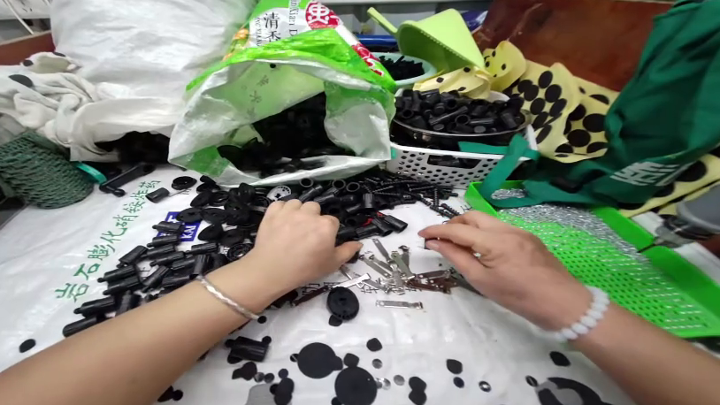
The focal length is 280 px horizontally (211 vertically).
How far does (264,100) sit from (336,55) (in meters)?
0.105

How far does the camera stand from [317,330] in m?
0.268

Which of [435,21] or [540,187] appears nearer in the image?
[540,187]

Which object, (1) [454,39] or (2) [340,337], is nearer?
(2) [340,337]

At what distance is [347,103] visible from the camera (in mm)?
325

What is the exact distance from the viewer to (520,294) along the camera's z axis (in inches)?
8.38

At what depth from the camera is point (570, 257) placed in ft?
1.180

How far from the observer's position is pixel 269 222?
0.251 metres

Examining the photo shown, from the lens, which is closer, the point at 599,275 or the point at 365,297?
the point at 365,297

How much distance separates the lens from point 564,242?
0.376 m

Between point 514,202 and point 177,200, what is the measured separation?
48.8 cm

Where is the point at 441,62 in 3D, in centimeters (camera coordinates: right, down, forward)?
(19.0, -44.6, 67.7)

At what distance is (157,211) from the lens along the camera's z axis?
1.204 feet

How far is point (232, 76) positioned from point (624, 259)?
1.622 feet

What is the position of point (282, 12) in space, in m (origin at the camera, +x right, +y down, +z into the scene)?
(-0.105, -0.342, 0.345)

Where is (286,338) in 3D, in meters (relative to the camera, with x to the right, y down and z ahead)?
(-0.070, 0.170, 0.259)

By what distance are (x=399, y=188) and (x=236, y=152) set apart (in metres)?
0.258

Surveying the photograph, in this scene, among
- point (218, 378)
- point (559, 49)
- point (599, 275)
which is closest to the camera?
point (218, 378)

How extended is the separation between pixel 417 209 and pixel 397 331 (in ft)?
0.672

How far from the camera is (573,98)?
422 millimetres

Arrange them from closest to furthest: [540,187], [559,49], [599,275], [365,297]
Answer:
1. [365,297]
2. [599,275]
3. [540,187]
4. [559,49]

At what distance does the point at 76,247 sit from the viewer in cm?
30.4

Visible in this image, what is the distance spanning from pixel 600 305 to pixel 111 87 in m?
0.639
